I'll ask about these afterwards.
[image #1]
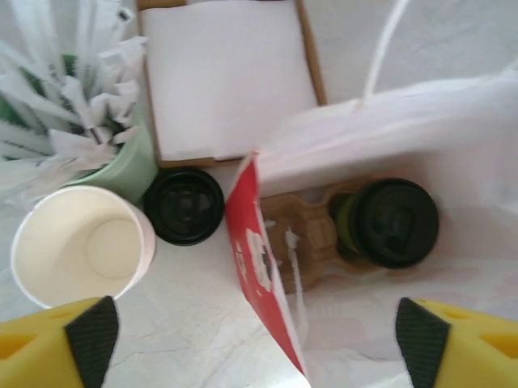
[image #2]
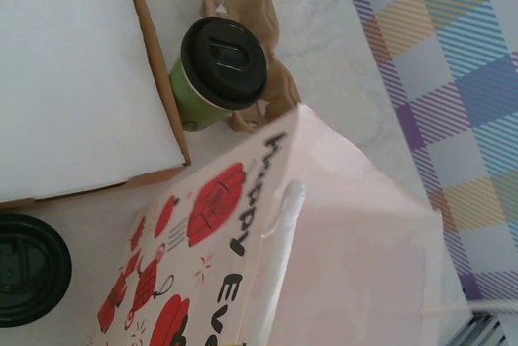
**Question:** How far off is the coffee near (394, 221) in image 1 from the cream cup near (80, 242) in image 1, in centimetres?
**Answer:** Just about 29.8 cm.

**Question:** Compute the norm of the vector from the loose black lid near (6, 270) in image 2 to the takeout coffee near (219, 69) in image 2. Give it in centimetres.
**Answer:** It's about 24.7 cm.

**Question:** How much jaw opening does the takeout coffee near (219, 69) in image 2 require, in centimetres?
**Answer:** Close to 9.3 cm.

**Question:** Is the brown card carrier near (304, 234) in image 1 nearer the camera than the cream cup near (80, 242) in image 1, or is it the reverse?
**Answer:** Pretty sure it's the cream cup.

